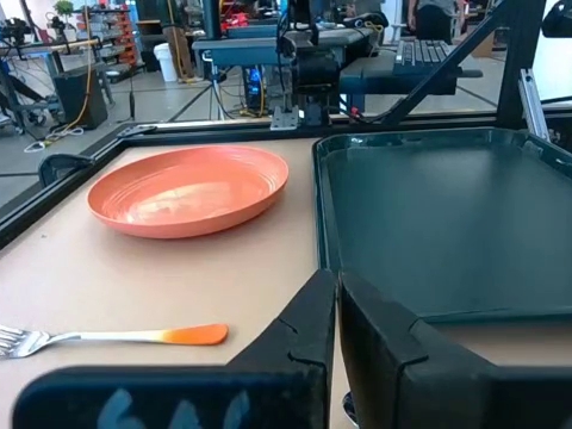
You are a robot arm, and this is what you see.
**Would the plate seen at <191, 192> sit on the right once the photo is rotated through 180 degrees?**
yes

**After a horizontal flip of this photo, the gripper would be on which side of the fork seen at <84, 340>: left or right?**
left

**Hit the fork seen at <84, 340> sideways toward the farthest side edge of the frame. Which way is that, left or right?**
right

